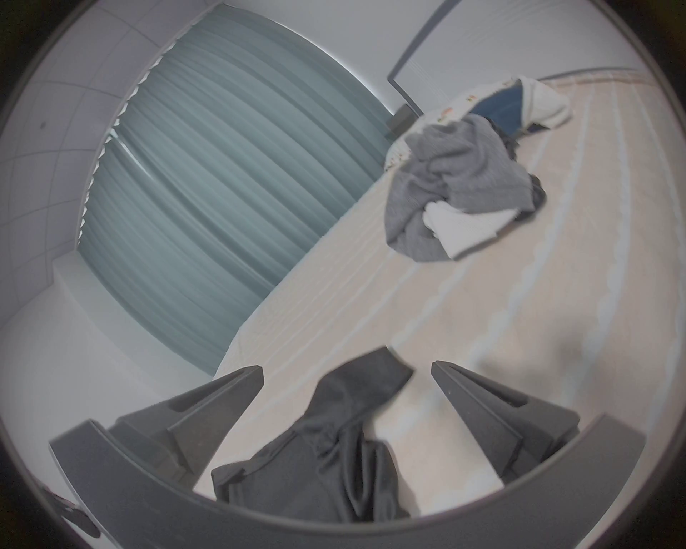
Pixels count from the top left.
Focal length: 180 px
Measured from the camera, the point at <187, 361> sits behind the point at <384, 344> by 154.5 cm.
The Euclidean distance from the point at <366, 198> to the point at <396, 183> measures 68.4 cm.
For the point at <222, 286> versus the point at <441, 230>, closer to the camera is the point at <441, 230>.
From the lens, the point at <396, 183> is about 28.3 cm away.
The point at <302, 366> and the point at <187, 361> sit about 253.3 cm from each other.
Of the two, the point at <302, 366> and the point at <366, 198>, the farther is the point at <366, 198>.
